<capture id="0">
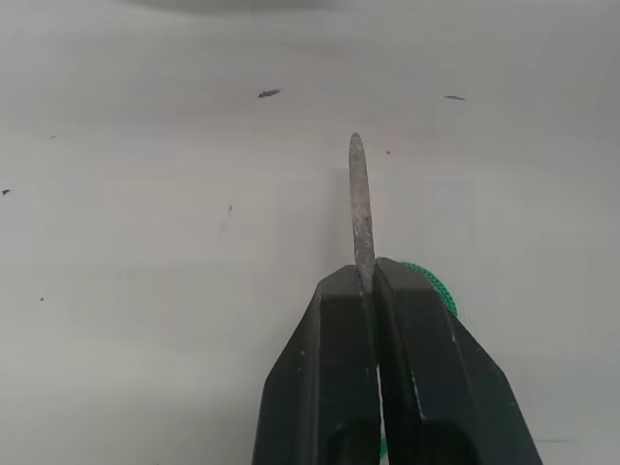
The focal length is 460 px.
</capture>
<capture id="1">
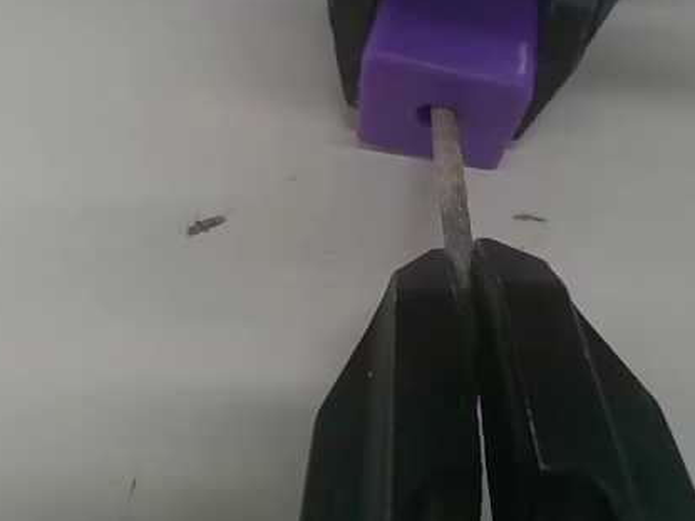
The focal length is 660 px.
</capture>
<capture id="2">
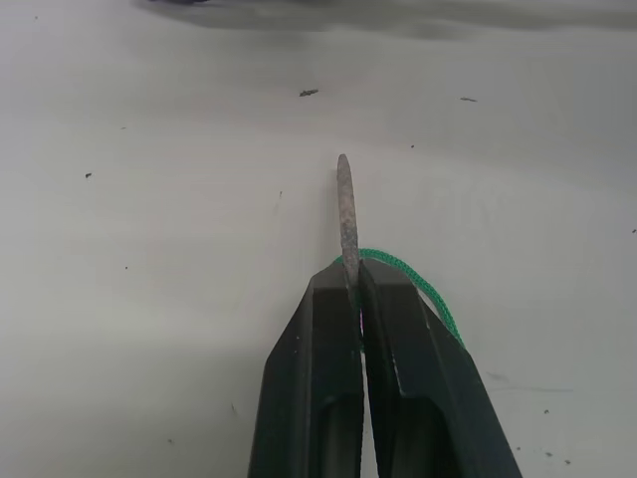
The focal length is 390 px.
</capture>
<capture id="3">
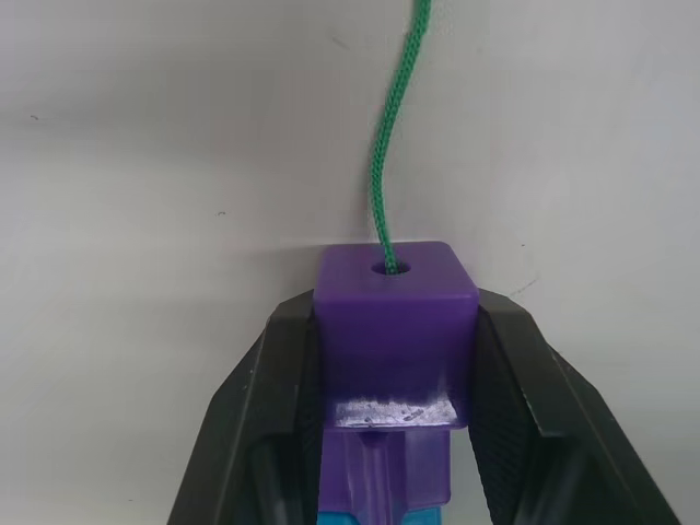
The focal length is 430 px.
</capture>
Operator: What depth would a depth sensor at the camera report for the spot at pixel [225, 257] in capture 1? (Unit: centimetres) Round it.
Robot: 12
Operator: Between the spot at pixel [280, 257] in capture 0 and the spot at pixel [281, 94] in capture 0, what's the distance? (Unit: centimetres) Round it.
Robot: 6
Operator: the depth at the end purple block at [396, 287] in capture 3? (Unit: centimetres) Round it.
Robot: 8
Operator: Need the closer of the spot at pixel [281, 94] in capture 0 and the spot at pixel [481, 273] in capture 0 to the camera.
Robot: spot at pixel [481, 273] in capture 0
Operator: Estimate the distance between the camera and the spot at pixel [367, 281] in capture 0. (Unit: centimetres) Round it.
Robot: 9
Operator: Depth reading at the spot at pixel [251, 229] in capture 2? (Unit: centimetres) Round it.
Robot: 11
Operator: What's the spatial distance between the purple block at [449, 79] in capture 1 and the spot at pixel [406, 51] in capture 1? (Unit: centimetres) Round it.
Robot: 1
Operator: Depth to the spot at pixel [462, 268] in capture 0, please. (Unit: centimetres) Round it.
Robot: 11
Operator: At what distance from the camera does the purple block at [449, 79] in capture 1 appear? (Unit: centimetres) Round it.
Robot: 11
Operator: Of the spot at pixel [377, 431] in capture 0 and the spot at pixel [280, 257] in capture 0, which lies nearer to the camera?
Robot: spot at pixel [377, 431] in capture 0
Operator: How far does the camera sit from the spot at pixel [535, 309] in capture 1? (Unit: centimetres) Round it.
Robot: 7
